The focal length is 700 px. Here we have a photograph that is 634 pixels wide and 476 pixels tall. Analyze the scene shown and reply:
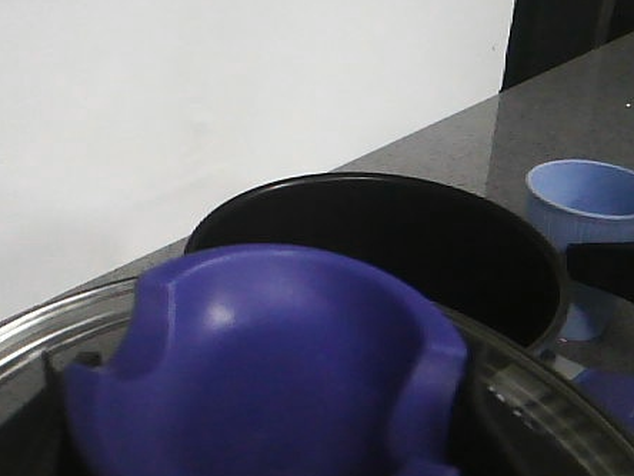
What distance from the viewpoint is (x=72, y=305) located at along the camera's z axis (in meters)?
0.19

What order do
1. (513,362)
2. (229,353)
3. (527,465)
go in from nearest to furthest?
1. (527,465)
2. (229,353)
3. (513,362)

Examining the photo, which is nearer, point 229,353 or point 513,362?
point 229,353

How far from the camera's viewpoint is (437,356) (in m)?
0.10

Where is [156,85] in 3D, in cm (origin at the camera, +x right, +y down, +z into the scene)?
(-11.7, -11.2, 50.4)

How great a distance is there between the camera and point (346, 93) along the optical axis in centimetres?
65.9

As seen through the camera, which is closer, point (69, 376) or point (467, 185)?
point (69, 376)

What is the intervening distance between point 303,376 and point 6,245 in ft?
1.36

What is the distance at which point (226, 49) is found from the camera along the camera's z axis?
0.54 metres

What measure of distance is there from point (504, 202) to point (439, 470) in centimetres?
59.0

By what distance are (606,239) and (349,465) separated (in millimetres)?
401

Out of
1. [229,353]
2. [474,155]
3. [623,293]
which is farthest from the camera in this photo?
[474,155]

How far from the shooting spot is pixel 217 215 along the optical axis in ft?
1.17

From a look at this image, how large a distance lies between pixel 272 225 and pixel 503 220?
0.405 ft

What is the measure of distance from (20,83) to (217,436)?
391 mm

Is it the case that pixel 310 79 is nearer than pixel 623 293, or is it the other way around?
pixel 623 293

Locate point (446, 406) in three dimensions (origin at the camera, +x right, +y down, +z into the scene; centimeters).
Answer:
(1.8, 2.3, 9.9)

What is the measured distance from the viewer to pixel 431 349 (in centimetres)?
10.5

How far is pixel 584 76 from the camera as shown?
915 mm

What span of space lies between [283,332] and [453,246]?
0.30 m

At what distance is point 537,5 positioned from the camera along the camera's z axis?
56.85 inches

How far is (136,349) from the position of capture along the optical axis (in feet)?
0.34

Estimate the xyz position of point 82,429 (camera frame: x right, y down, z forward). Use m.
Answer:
(-0.030, 0.024, 0.088)
